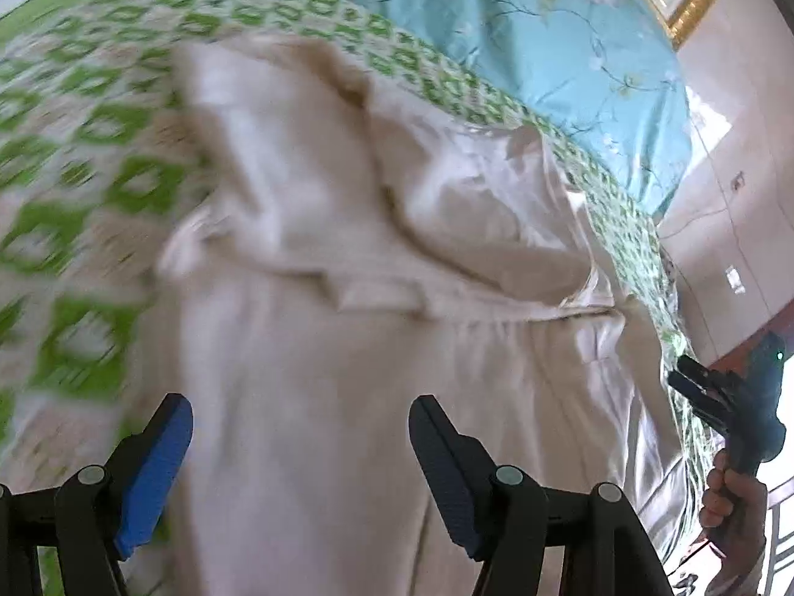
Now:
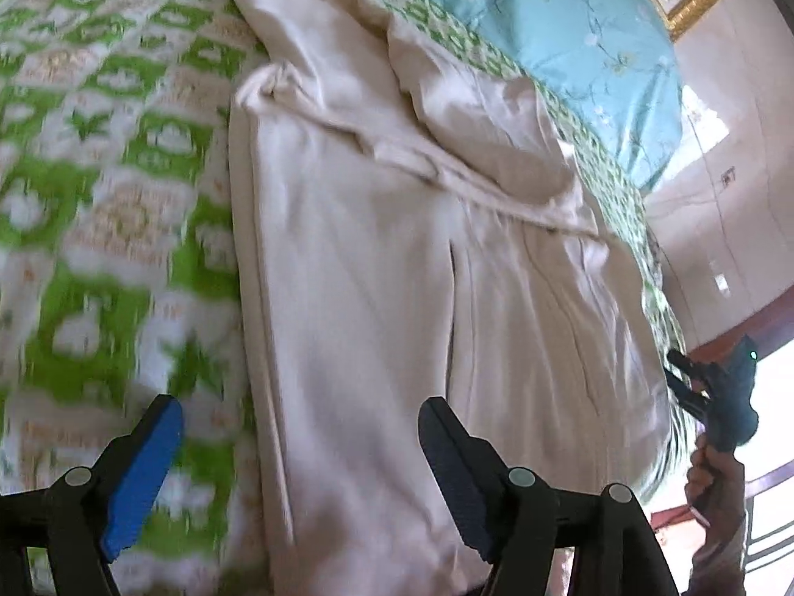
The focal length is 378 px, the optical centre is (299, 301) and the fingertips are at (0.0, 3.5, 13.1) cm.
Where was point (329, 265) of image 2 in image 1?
[274, 493]
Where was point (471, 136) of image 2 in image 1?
[468, 236]
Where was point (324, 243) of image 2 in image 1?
[268, 462]
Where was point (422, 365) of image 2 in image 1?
[380, 573]
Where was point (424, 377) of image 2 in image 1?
[382, 584]
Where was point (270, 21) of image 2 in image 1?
[214, 125]
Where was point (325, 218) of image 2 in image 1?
[271, 424]
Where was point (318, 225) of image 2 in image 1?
[261, 437]
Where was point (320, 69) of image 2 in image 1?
[276, 186]
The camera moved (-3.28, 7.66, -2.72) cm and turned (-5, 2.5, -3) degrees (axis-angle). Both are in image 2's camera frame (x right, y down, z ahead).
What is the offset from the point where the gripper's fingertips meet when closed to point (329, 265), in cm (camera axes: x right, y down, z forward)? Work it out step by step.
In image 1: (274, 493)
Lens distortion: too large to triangulate
Estimated depth ≈ 16.1 cm
Right of the camera = (x − centre x) × depth ÷ focal length = (329 − 299) × 16.1 ÷ 378 = 1.3 cm
Down from the camera = (y − centre y) × depth ÷ focal length = (265 − 301) × 16.1 ÷ 378 = -1.5 cm
Offset = (right, down, depth) − fingertips = (1.3, -1.5, 16.1) − (0.0, 3.5, 13.1) = (1.3, -5.0, 3.0) cm
Between the fingers? no
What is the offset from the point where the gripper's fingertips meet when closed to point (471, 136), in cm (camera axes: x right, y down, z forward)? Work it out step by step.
In image 1: (468, 236)
Lens distortion: too large to triangulate
Estimated depth ≈ 26.9 cm
Right of the camera ≈ 14.2 cm
Down from the camera ≈ -13.7 cm
Offset = (right, down, depth) − fingertips = (14.2, -13.7, 26.9) − (0.0, 3.5, 13.1) = (14.2, -17.2, 13.8) cm
Between the fingers? no
